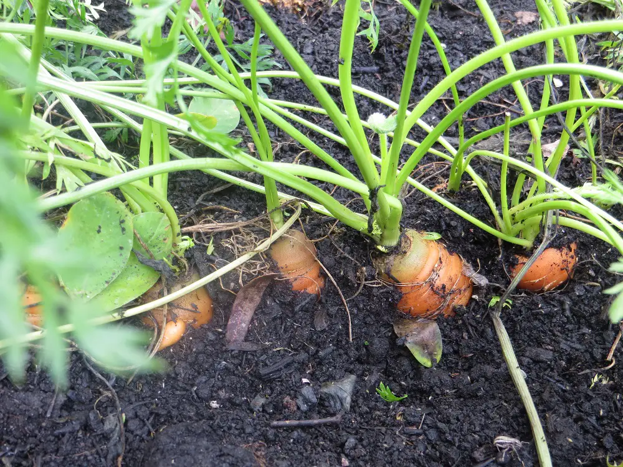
The carrot @ column 425, row 277 is roughly 4 centimeters across.
The picture puts the carrot @ column 425, row 277 at a depth of 31 centimeters.
The object referred to as the twig @ column 307, row 422 is roughly 3 centimeters long.
The longest visible dimension of the dead leaf fragment @ column 246, row 307 is 4 centimeters.
The length of the broad green leaf @ column 101, row 241 is about 5 centimeters.
The distance from the camera to the broad green leaf @ column 101, row 241 is 27 centimeters.
